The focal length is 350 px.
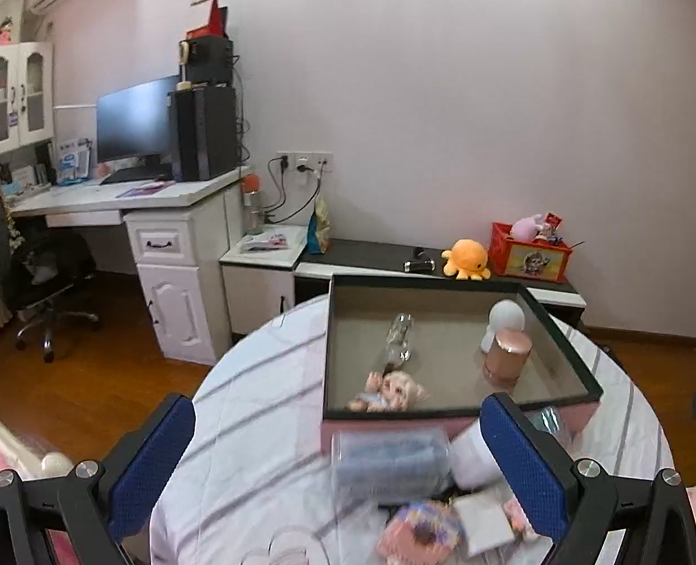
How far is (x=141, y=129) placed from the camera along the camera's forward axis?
1268 mm

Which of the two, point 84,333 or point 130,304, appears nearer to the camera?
point 84,333

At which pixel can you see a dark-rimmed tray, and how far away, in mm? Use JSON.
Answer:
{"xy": [574, 361], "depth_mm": 320}

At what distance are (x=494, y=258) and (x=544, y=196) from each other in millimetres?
387

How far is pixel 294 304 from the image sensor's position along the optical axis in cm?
132.4

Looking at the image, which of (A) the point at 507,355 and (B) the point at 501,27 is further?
(B) the point at 501,27

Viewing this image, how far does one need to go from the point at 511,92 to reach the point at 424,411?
4.711 feet

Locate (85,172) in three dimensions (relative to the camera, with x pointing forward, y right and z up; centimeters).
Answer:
(150.3, -151.0, 66.3)

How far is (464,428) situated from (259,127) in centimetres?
146.1

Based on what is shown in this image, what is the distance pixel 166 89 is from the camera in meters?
1.179

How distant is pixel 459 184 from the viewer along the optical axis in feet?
4.573

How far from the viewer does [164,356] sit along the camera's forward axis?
1.366 m

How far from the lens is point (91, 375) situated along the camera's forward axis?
1.188 meters

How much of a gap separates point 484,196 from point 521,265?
340mm

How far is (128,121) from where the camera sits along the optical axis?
4.110ft

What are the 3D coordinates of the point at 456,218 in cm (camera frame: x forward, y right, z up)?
(146.0, 48.2, 28.4)

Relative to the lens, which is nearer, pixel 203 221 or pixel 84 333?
pixel 203 221

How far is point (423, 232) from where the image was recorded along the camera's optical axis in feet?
4.955
